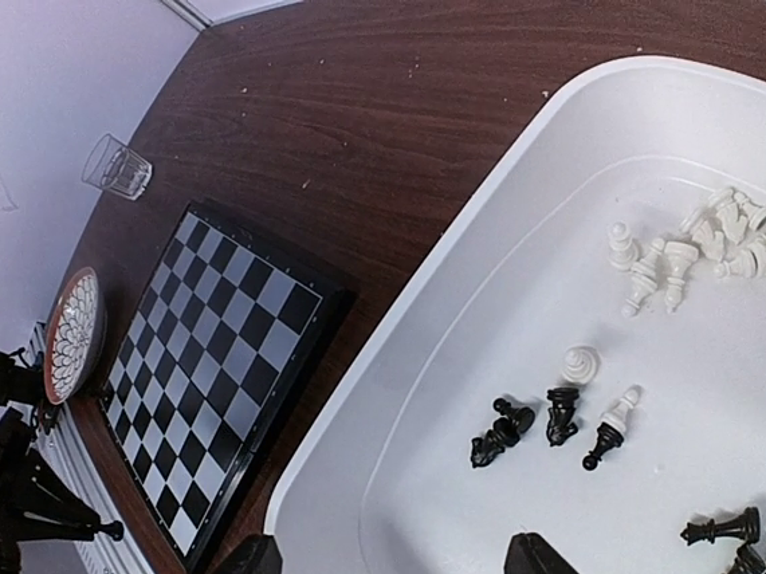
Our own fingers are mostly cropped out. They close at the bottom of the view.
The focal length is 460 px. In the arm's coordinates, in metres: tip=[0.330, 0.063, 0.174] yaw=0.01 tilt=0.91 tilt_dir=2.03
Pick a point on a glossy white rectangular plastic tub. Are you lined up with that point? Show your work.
Glossy white rectangular plastic tub: at (395, 533)
Spot straight below the gripper: (538, 512)
Error right in the image ≈ -0.088 m
Error up in the image ≈ -0.009 m
Image right, in the arm's axes = (cos(yaw), sin(yaw)) = (cos(0.01), sin(0.01)) = (1.000, 0.010)
Image up, in the arm's axes = (-sin(yaw), cos(yaw)) = (-0.010, 1.000)
Move = error right × image right + error up × image up = -0.088 × (1.000, 0.010) + (-0.009) × (-0.010, 1.000) = (-0.088, -0.010) m
New position = tip + move = (0.330, 0.063) + (-0.088, -0.010) = (0.242, 0.053) m
Distance to move = √((-0.088)² + (-0.010)²) = 0.089 m
Lined up (within 0.02 m)? 0.089 ≥ 0.02, so no
